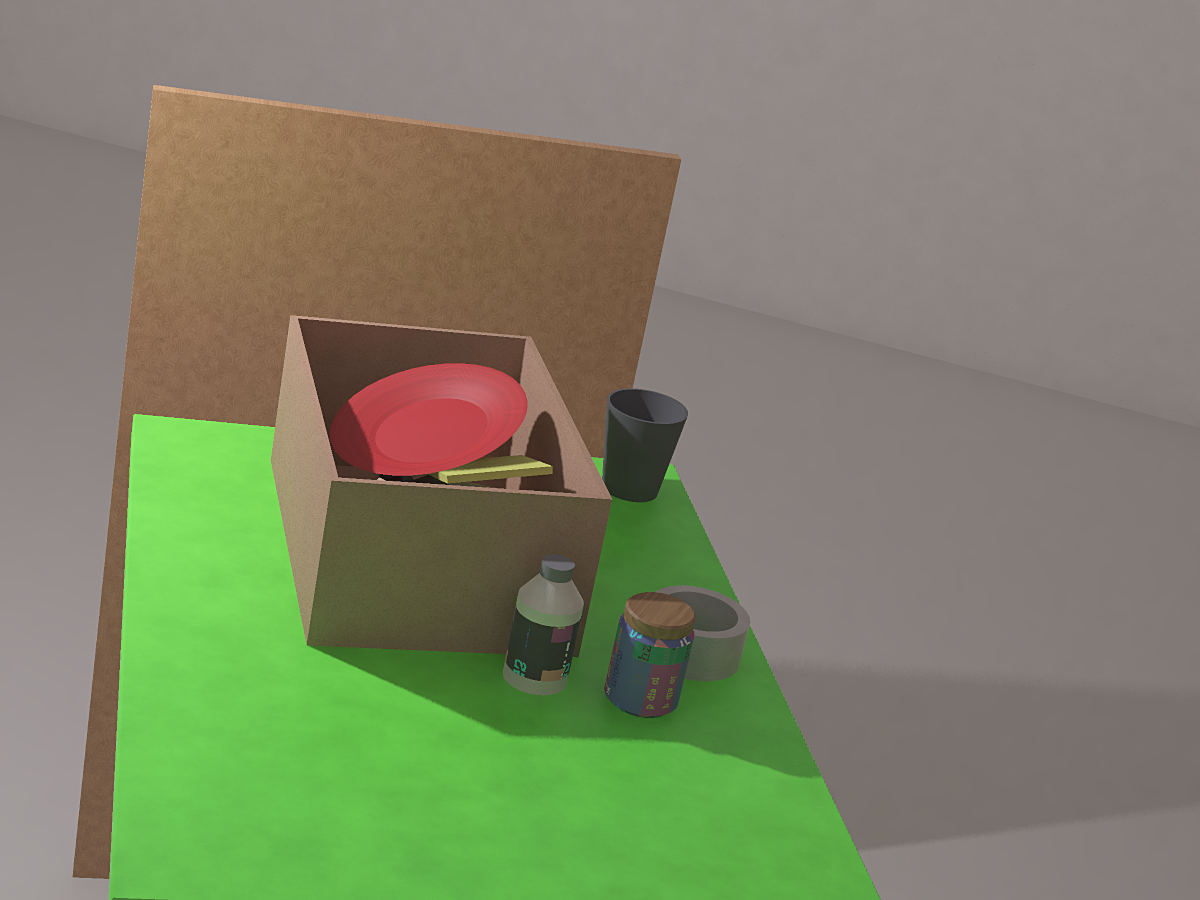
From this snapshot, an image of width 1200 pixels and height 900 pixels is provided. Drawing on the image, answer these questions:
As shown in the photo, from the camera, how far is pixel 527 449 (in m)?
2.171

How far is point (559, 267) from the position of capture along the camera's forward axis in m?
2.570

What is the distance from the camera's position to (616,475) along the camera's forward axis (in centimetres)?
228.1

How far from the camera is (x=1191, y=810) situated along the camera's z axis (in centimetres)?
356.9

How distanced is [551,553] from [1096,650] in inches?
94.72

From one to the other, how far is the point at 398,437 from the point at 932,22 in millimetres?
3373

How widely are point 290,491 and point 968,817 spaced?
173.8cm

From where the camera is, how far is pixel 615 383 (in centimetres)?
265.5

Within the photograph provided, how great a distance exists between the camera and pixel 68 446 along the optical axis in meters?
4.012

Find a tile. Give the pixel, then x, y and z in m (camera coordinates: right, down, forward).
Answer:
[494,469], at (-0.101, 0.019, 1.972)

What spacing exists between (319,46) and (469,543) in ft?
12.618

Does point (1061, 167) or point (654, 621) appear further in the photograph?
point (1061, 167)

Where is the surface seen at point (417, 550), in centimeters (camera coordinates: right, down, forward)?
(-16.6, 9.1, 186.6)

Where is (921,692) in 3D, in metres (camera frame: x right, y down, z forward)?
(0.589, 0.444, 3.768)

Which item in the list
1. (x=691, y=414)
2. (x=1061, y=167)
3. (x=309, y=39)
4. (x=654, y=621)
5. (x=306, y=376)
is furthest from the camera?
(x=309, y=39)

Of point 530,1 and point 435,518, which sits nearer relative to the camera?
point 435,518

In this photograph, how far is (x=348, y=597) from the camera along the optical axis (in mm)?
1871

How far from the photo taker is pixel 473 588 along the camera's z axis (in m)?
1.897

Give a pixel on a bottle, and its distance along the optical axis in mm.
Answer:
[544, 629], 1853 mm
